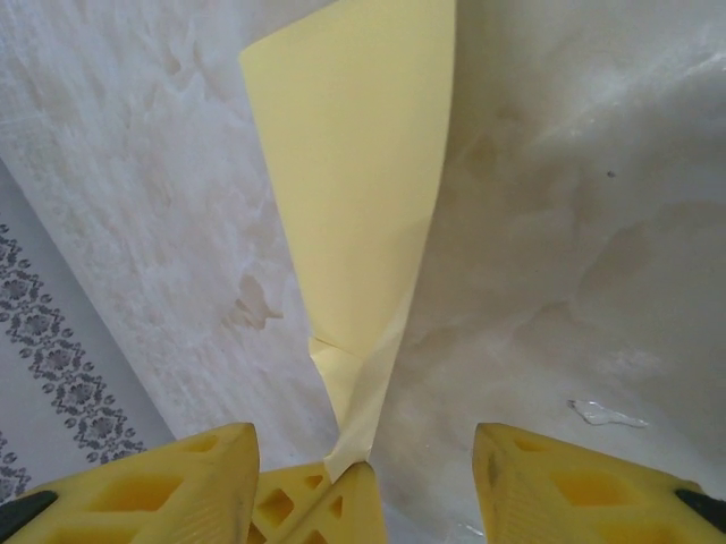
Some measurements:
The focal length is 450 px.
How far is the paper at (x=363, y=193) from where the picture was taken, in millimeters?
126 millimeters
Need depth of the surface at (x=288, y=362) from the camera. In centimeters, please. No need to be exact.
22 centimeters
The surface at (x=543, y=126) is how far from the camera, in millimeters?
86 millimeters
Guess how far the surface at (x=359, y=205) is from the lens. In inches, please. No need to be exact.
5 inches
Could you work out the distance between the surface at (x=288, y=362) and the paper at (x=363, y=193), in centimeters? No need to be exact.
13 centimeters
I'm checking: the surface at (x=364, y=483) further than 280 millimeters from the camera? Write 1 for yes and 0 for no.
0
